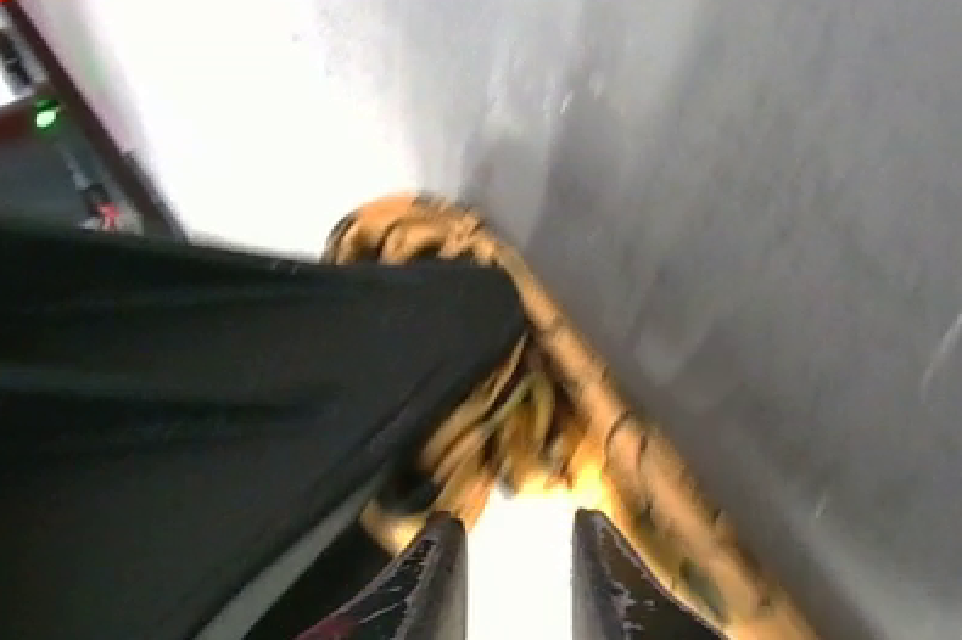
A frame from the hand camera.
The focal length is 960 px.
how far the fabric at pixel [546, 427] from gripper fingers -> 1.7 cm.
